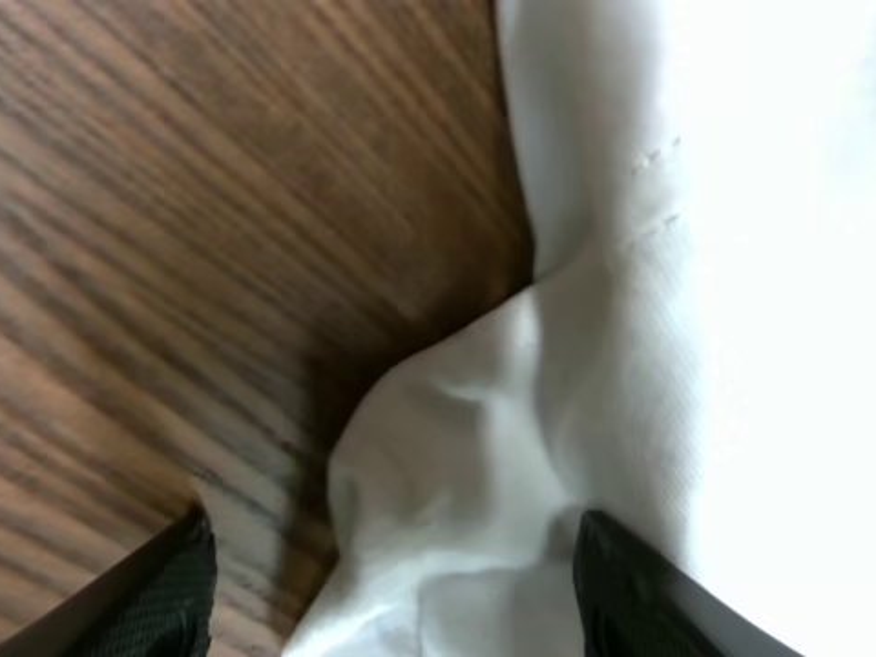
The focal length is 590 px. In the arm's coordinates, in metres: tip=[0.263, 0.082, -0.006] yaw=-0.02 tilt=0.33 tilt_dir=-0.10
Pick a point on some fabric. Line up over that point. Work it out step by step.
Fabric: pixel (732, 221)
Going straight down, the gripper lands at: (389, 531)
Error right in the picture: about 0.057 m
Error up in the picture: about 0.046 m
Picture right, in the arm's axes = (cos(yaw), sin(yaw)) = (cos(-0.02), sin(-0.02)) = (1.000, -0.020)
Picture up, in the arm's axes = (-sin(yaw), cos(yaw)) = (0.020, 1.000)
Move = error right * picture right + error up * picture up = 0.057 * (1.000, -0.020) + 0.046 * (0.020, 1.000) = (0.058, 0.045) m
Target = tip + move = (0.263, 0.082) + (0.058, 0.045) = (0.321, 0.127) m
Length of the move = sqrt(0.058^2 + 0.045^2) = 0.073 m
Lined up before moving (within 0.02 m)? 0.073 >= 0.02, so no
